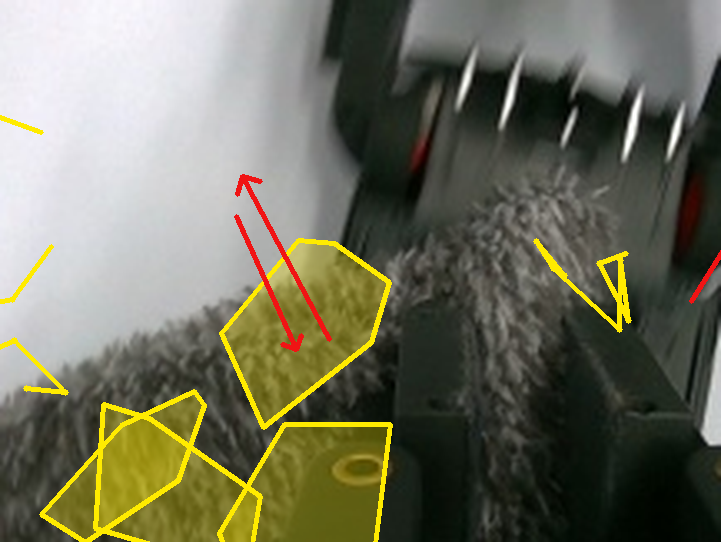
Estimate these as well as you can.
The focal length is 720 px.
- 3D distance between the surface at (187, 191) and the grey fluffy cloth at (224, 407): 3.1 in
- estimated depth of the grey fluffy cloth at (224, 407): 3.8 in
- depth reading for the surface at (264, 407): 3.8 in
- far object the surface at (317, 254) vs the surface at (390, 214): the surface at (317, 254)
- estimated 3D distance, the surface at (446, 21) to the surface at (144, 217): 3.4 in
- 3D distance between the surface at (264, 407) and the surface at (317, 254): 2.6 in
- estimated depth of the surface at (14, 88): 6.8 in
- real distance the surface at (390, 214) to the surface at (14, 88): 4.1 in
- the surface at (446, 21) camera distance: 7.0 in
